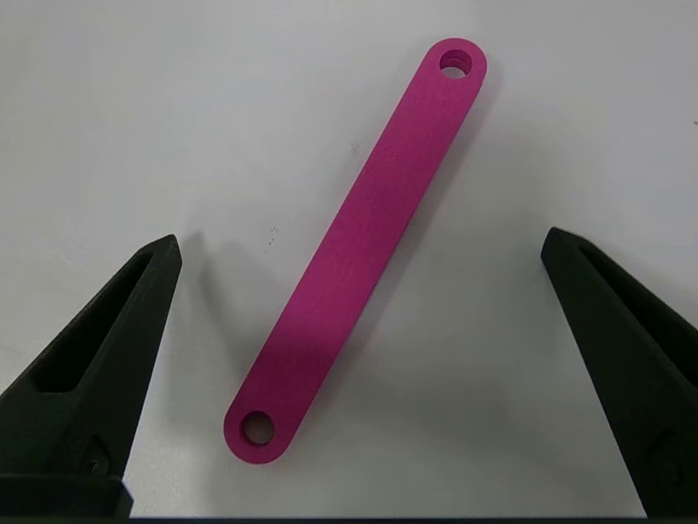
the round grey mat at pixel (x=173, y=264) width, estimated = Not in view
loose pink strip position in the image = (x=358, y=247)
